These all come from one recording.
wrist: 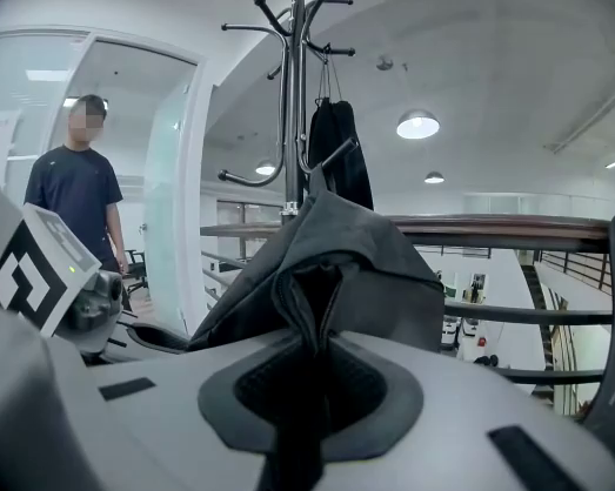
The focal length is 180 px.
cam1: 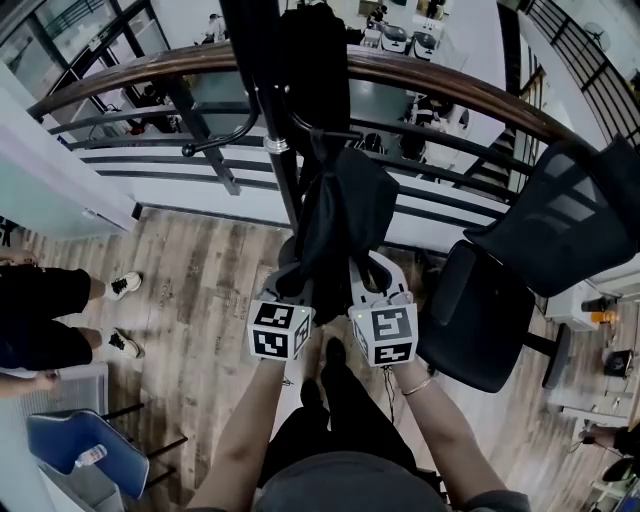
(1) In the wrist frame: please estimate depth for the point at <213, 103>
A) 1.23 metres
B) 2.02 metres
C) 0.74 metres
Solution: A
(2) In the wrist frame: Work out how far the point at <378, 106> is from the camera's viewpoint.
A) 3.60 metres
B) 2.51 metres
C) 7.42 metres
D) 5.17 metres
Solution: B
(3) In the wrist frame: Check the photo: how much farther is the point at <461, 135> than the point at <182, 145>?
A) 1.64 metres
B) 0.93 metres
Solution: A
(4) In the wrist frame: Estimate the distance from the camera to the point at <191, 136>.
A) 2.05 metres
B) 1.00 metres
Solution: B
